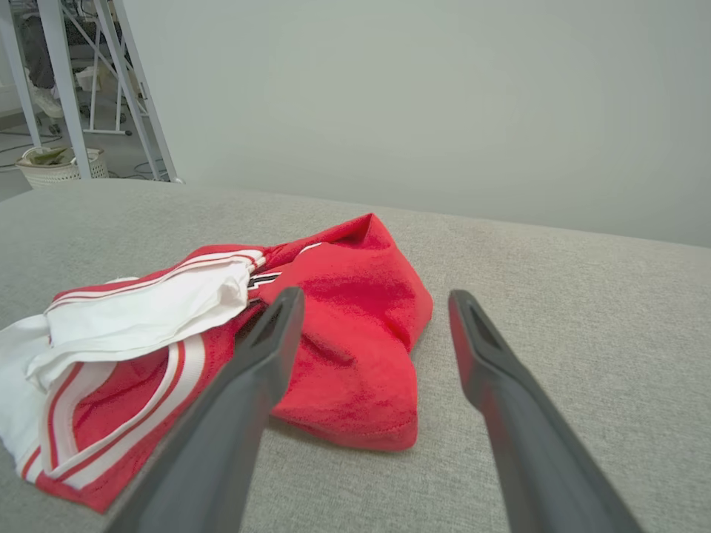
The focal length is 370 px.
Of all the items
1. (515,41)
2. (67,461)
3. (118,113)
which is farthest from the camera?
(118,113)

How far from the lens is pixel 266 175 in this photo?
0.77 meters

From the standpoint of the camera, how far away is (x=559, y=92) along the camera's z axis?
48.8 cm

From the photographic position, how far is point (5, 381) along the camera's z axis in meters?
0.24

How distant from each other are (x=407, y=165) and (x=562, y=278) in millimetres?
379

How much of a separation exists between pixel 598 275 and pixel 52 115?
286.3 centimetres

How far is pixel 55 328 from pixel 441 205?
22.13 inches

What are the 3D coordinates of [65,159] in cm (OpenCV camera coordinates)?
(-110.8, -40.9, 136.9)

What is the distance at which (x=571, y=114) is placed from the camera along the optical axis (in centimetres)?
49.6

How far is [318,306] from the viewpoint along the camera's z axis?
0.21 metres

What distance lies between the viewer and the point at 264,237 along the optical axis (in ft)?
1.24

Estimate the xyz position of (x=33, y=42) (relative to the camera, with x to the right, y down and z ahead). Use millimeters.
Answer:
(-1622, -1130, 1757)

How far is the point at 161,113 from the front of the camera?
78.4 cm

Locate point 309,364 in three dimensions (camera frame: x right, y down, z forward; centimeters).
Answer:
(-2.5, 5.4, 19.8)

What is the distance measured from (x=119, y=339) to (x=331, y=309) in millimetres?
120

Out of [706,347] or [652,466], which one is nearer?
[652,466]

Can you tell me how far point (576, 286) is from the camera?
310mm

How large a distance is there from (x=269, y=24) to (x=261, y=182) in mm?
298

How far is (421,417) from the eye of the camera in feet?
0.69

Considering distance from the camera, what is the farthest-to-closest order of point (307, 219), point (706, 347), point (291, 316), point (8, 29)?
point (8, 29) > point (307, 219) > point (706, 347) > point (291, 316)

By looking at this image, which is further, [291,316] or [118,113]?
[118,113]

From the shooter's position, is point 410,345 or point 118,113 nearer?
point 410,345

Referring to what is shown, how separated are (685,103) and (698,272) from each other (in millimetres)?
258
